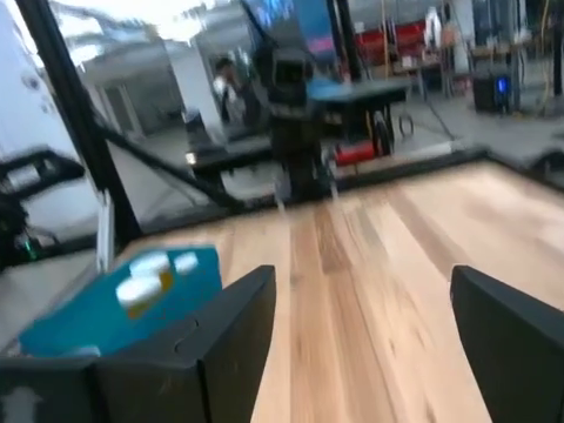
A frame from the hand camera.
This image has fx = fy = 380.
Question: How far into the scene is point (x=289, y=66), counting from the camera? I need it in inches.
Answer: 22.3 inches

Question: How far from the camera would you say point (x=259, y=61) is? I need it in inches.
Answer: 23.9 inches

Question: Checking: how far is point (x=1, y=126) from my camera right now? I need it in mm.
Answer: 3133 millimetres

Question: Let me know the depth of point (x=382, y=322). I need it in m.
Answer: 0.370 metres

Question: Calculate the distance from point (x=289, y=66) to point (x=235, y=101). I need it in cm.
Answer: 9.5 centimetres

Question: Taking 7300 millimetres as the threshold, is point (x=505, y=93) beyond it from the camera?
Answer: no

